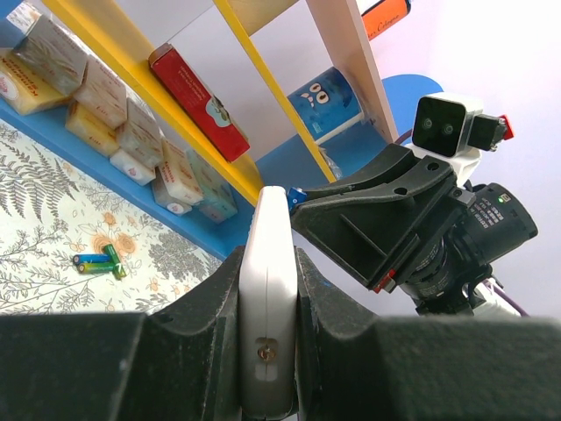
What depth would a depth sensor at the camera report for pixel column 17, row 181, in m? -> 0.345 metres
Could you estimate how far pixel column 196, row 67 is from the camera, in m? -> 0.847 metres
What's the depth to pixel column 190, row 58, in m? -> 0.847 metres
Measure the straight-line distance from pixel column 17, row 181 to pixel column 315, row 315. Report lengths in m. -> 0.385 metres
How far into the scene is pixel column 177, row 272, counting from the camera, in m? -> 0.523 metres
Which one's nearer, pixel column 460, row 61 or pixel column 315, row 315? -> pixel column 315, row 315
